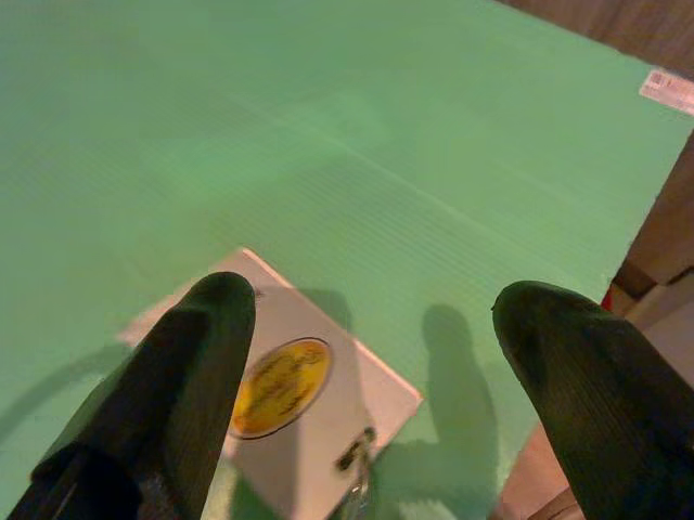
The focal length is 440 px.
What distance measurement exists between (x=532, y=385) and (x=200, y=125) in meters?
0.170

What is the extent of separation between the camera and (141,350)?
0.232 ft

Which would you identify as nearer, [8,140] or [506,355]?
[506,355]

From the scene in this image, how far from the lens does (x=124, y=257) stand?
0.158m

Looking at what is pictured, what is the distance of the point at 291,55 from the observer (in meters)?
0.219

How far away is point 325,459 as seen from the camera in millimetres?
125

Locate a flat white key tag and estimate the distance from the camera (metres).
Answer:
[284, 403], 0.132 metres

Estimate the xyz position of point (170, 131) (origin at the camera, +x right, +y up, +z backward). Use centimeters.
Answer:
(-7.9, 5.6, -19.1)

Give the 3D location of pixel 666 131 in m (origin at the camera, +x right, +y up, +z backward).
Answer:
(0.145, 0.059, -0.202)

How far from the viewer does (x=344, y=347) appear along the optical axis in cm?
14.3

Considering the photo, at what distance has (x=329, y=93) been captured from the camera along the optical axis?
206 mm

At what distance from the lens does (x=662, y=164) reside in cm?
19.3

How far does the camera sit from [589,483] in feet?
0.229

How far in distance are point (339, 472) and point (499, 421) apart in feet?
0.166

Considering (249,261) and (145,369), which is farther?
(249,261)

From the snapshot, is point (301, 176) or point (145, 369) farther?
point (301, 176)

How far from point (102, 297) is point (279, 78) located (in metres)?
0.127
